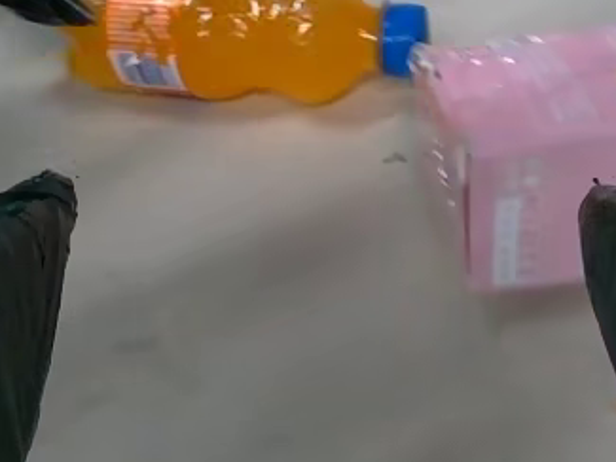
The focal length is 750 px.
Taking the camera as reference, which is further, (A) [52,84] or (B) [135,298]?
(A) [52,84]

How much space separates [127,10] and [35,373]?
22.6 cm

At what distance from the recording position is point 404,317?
0.753 feet

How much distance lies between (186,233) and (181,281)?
0.068 ft

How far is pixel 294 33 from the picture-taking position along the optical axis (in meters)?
0.276

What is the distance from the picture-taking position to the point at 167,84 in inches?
11.82

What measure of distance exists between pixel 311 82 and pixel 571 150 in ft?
0.378

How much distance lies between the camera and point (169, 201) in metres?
0.275

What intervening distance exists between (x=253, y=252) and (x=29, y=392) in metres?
0.171

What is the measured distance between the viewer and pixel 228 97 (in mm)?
307

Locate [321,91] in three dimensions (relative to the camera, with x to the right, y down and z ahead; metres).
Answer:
(0.005, -0.055, 0.290)

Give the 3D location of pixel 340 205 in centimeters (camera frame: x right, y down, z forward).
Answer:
(1.1, -0.9, 26.4)

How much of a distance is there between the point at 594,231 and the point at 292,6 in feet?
0.646

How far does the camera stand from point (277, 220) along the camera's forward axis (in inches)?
10.33

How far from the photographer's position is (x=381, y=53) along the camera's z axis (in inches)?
10.96

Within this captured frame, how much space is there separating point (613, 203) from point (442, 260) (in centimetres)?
14.6

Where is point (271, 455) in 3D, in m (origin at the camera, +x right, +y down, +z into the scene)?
(-0.010, 0.059, 0.204)

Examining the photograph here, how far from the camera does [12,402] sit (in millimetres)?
78

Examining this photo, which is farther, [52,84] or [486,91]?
[52,84]

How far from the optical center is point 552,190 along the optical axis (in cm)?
20.8
